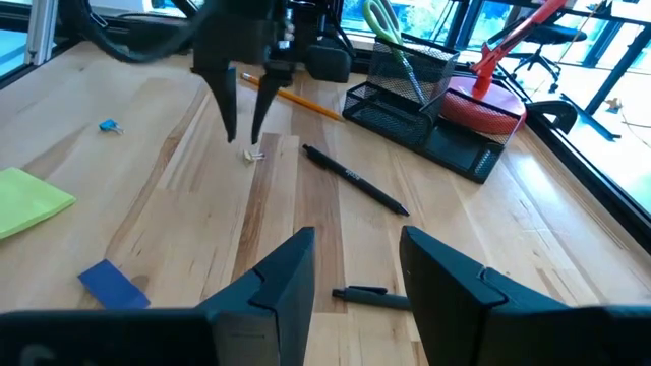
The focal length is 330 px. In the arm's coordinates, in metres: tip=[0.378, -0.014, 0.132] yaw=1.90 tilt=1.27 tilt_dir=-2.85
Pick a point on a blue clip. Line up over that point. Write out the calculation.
Blue clip: at (110, 126)
Where the gripper would land: below the picture
Gap right in the picture ≈ -0.243 m
Gap up in the picture ≈ 0.249 m
Picture right, in the arm's axes = (cos(yaw), sin(yaw)) = (cos(1.90), sin(1.90)) = (-0.323, 0.946)
Picture up, in the arm's axes = (-sin(yaw), cos(yaw)) = (-0.946, -0.323)
Move = gap right × picture right + gap up × picture up = -0.243 × (-0.323, 0.946) + 0.249 × (-0.946, -0.323) = (-0.157, -0.310) m
New position = tip + move = (0.378, -0.014) + (-0.157, -0.310) = (0.221, -0.324) m
Length of the move = √((-0.157)² + (-0.310)²) = 0.347 m
Lined up before moving (within 0.02 m)? 0.347 ≥ 0.02, so no
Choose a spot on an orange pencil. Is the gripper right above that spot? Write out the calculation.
Orange pencil: at (304, 102)
Where the gripper would land: below the picture
Gap right in the picture ≈ -0.035 m
Gap up in the picture ≈ 0.365 m
Picture right, in the arm's axes = (cos(yaw), sin(yaw)) = (cos(1.90), sin(1.90)) = (-0.323, 0.946)
Picture up, in the arm's axes = (-sin(yaw), cos(yaw)) = (-0.946, -0.323)
Move = gap right × picture right + gap up × picture up = -0.035 × (-0.323, 0.946) + 0.365 × (-0.946, -0.323) = (-0.334, -0.151) m
New position = tip + move = (0.378, -0.014) + (-0.334, -0.151) = (0.044, -0.165) m
Length of the move = √((-0.334)² + (-0.151)²) = 0.367 m
Lined up (within 0.02 m)? 0.367 ≥ 0.02, so no
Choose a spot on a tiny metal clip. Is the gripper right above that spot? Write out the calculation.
Tiny metal clip: at (254, 157)
Where the gripper would land: below the picture
Gap right in the picture ≈ -0.079 m
Gap up in the picture ≈ 0.230 m
Picture right, in the arm's axes = (cos(yaw), sin(yaw)) = (cos(1.90), sin(1.90)) = (-0.323, 0.946)
Picture up, in the arm's axes = (-sin(yaw), cos(yaw)) = (-0.946, -0.323)
Move = gap right × picture right + gap up × picture up = -0.079 × (-0.323, 0.946) + 0.230 × (-0.946, -0.323) = (-0.192, -0.149) m
New position = tip + move = (0.378, -0.014) + (-0.192, -0.149) = (0.186, -0.163) m
Length of the move = √((-0.192)² + (-0.149)²) = 0.243 m
Lined up (within 0.02 m)? 0.243 ≥ 0.02, so no
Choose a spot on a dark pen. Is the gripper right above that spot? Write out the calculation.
Dark pen: at (371, 295)
Where the gripper would land: below the picture
Gap right in the picture ≈ 0.039 m
Gap up in the picture ≈ 0.070 m
Picture right, in the arm's axes = (cos(yaw), sin(yaw)) = (cos(1.90), sin(1.90)) = (-0.323, 0.946)
Picture up, in the arm's axes = (-sin(yaw), cos(yaw)) = (-0.946, -0.323)
Move = gap right × picture right + gap up × picture up = 0.039 × (-0.323, 0.946) + 0.070 × (-0.946, -0.323) = (-0.079, 0.014) m
New position = tip + move = (0.378, -0.014) + (-0.079, 0.014) = (0.299, 0.000) m
Length of the move = √((-0.079)² + 0.014²) = 0.080 m
Lined up (within 0.02 m)? 0.080 ≥ 0.02, so no
